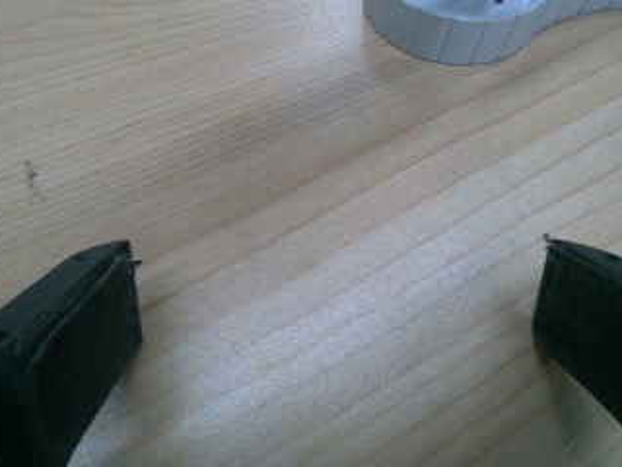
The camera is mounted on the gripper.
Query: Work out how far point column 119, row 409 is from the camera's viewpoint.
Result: Roughly 8.7cm
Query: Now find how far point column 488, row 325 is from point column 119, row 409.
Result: Roughly 8.4cm
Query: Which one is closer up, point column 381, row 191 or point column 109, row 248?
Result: Point column 109, row 248
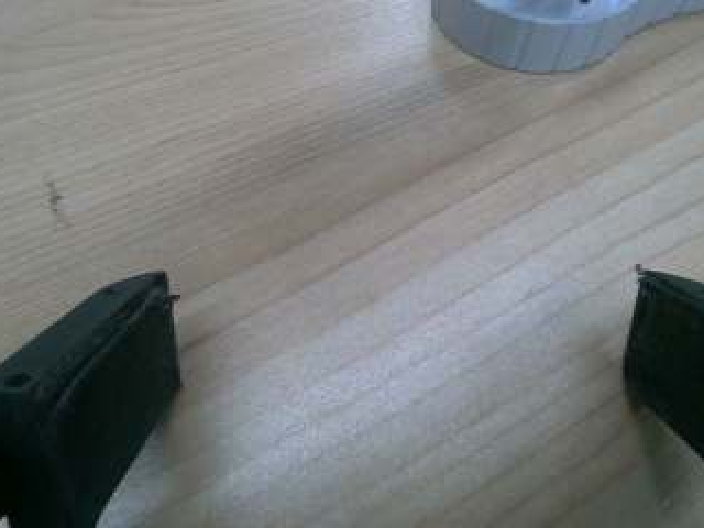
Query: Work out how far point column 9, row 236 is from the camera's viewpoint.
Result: Roughly 11.2cm
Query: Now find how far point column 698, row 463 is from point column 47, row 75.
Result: Roughly 18.4cm
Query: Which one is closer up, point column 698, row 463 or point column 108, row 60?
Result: Point column 698, row 463
